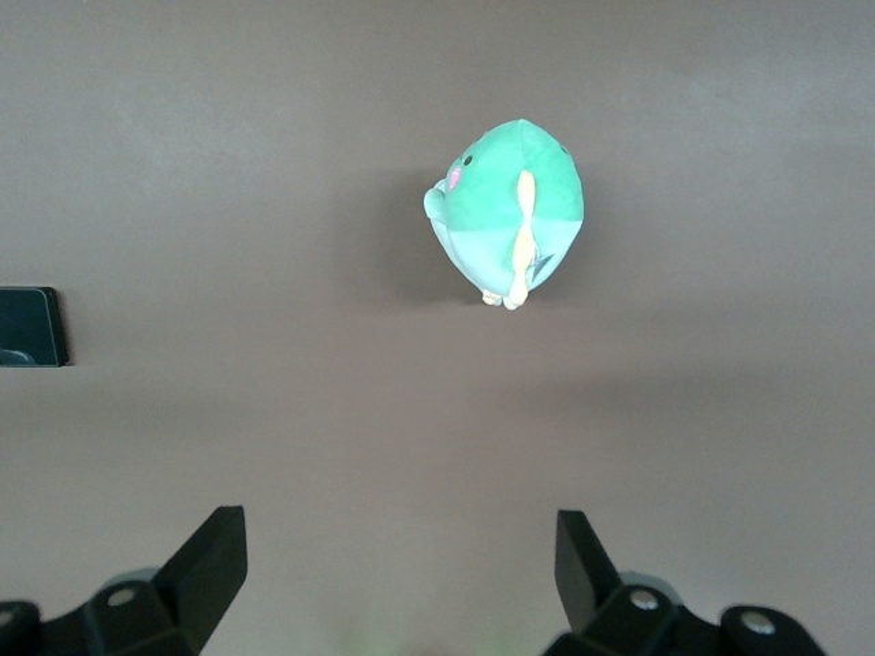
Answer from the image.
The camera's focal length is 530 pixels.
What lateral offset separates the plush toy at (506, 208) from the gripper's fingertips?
Right: 2.3 in.
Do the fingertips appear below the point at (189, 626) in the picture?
Nope.
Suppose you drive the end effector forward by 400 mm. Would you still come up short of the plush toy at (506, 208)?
Nope.
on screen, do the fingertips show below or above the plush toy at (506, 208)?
Below.
